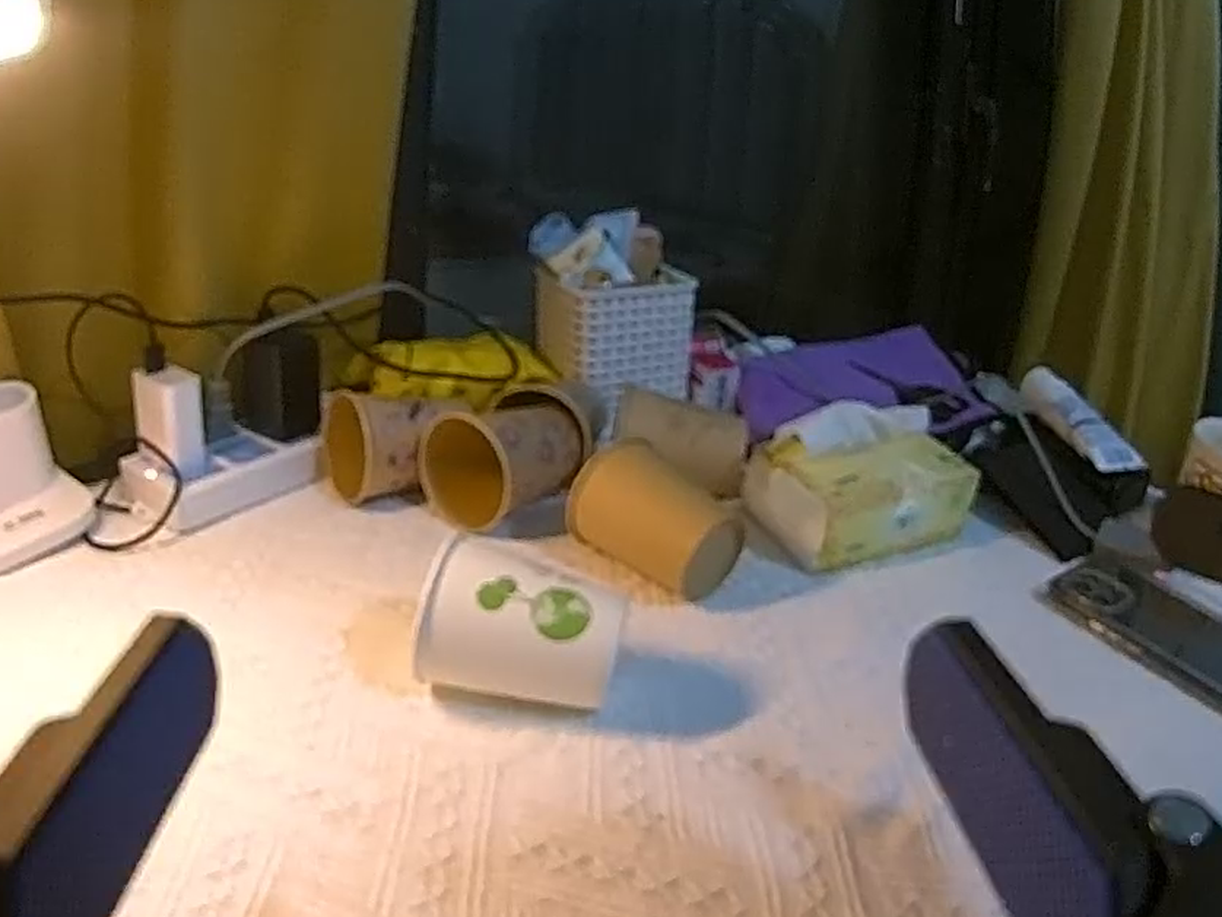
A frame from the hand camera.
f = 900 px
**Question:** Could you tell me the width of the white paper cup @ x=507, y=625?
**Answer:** 3.3 inches

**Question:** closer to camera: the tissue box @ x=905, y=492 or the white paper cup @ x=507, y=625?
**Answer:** The white paper cup

